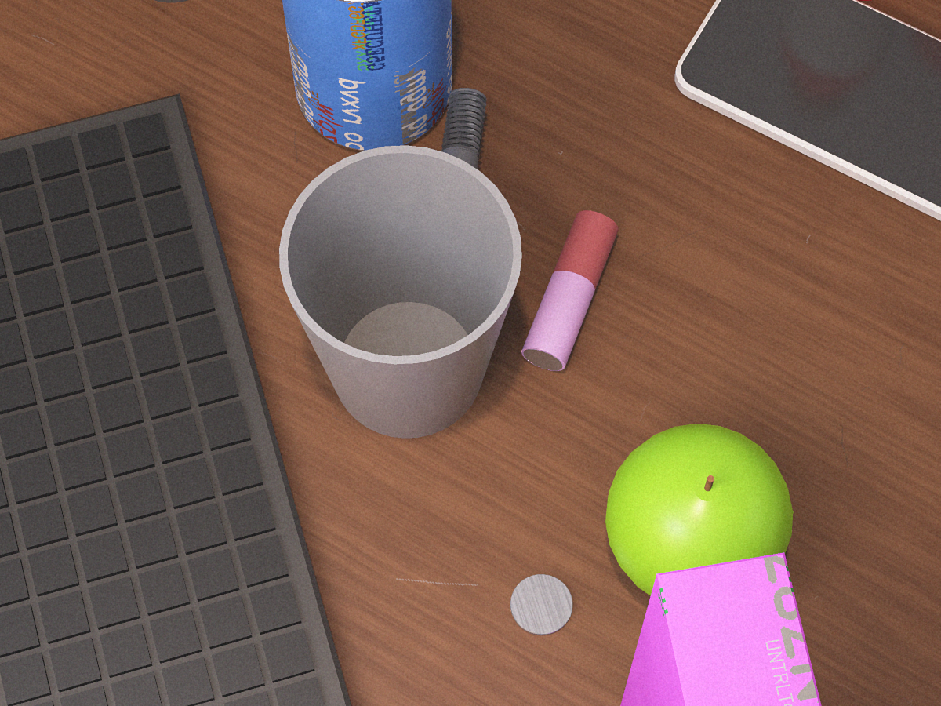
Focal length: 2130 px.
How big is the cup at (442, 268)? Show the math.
True size ≈ 8.4 cm
Edge pixels: (308, 337), (518, 230)
Size in the image = √((518 - 308)² + (337 - 230)²) = 236 px
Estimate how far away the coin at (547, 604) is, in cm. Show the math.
True size ≈ 2.4 cm
Edge pixels: (510, 604), (572, 604)
Size in the image = 572 - 510 = 62 px
Depth = focal length × true size / size in the image = 2130 × 2.4 / 62 = 82.5 cm
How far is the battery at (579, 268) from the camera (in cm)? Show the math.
True size ≈ 6.7 cm
Edge pixels: (540, 366), (601, 214)
Size in the image = √((601 - 540)² + (366 - 214)²) = 164 px
Depth = focal length × true size / size in the image = 2130 × 6.7 / 164 = 87.0 cm
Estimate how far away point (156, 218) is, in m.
0.857
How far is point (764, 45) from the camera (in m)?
0.900
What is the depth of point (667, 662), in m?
0.649
